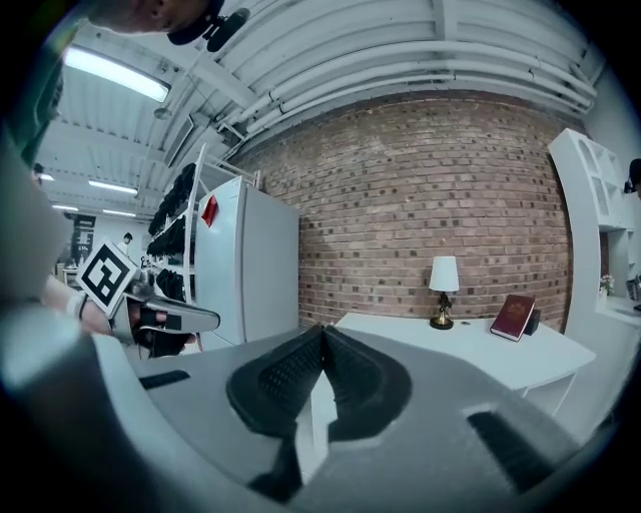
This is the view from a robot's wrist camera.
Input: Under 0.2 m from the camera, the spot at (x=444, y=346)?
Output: no
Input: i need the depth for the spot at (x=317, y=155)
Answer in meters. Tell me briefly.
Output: 1.150 m.
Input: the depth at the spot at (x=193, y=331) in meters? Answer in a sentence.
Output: It's about 0.145 m away.
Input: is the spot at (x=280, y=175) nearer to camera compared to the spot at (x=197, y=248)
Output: no
